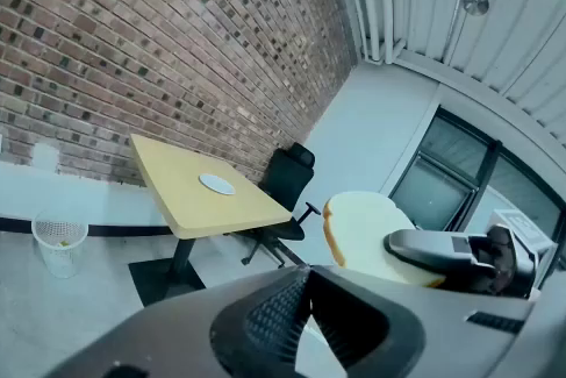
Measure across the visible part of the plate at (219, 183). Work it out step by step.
Actual span ≈ 15.8 cm
Edges: (200, 175), (234, 192)
Span in pixels = sqrt((234 - 200)^2 + (192 - 175)^2) = 38 px
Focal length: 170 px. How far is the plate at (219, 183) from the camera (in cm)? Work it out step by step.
Depth = focal length * actual span / span in pixels = 170 * 15.8 / 38 = 70.7 cm
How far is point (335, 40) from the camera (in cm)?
160.8
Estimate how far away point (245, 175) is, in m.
1.695
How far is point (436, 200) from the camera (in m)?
1.968
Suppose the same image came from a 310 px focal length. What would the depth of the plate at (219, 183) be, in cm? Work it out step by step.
Depth = focal length * actual span / span in pixels = 310 * 15.8 / 38 = 128.9 cm
